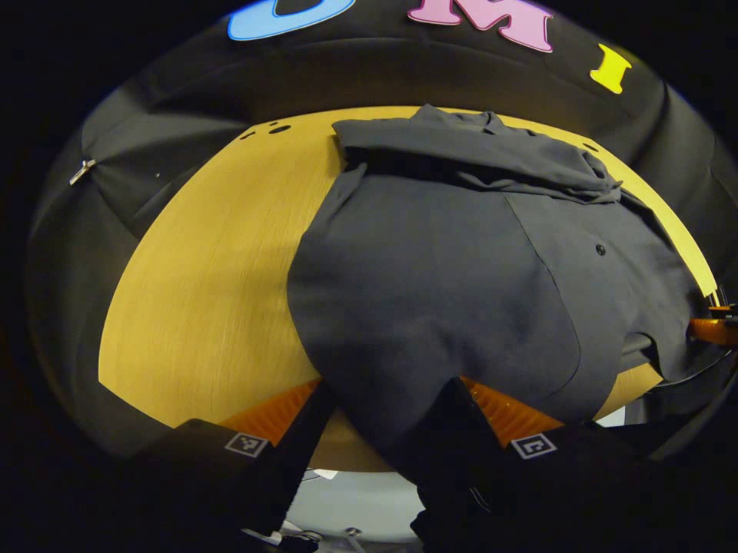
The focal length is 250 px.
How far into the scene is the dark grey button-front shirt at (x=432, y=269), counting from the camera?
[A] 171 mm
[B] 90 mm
A
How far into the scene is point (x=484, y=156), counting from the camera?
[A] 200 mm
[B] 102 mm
A
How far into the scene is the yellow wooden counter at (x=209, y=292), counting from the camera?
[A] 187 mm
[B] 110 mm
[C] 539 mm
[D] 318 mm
A
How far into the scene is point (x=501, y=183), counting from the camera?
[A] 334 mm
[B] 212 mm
B
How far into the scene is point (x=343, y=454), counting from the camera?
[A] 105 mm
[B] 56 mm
A
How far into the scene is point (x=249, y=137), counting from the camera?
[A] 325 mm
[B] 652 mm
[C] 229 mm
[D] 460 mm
D
